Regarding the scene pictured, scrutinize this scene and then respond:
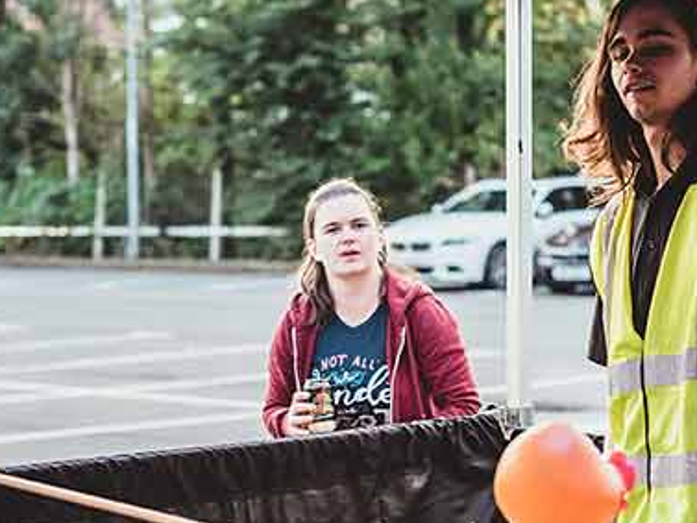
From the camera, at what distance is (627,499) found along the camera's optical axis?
3427 mm

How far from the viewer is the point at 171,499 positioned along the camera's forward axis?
4250mm

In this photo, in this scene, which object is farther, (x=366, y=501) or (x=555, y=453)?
(x=366, y=501)

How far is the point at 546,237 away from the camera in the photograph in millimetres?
23168

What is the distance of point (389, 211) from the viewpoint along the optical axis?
30714mm

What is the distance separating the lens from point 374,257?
199 inches

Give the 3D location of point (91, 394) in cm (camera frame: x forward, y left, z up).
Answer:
(1400, 199, -103)

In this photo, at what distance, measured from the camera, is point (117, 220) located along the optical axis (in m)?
32.7

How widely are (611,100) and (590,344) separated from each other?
551 mm

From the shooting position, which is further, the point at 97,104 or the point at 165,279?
the point at 97,104

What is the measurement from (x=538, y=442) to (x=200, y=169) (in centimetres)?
2900

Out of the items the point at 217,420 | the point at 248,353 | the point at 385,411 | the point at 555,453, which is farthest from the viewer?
the point at 248,353

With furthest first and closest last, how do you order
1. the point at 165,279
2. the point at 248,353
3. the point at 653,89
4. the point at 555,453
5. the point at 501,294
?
the point at 165,279 > the point at 501,294 > the point at 248,353 > the point at 653,89 > the point at 555,453

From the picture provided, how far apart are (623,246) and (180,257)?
28.2 metres

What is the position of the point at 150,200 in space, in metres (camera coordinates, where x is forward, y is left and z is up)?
(32.14, 3.51, 1.08)

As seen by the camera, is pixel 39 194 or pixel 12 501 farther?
pixel 39 194

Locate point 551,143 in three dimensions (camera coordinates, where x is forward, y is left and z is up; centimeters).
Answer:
(3049, -343, 199)

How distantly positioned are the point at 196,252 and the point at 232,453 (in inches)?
1072

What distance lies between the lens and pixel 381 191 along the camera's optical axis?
100ft

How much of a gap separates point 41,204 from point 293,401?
95.2 feet

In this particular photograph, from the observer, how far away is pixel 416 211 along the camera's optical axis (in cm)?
3019

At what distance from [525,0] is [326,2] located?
2417 cm

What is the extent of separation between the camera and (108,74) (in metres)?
34.8
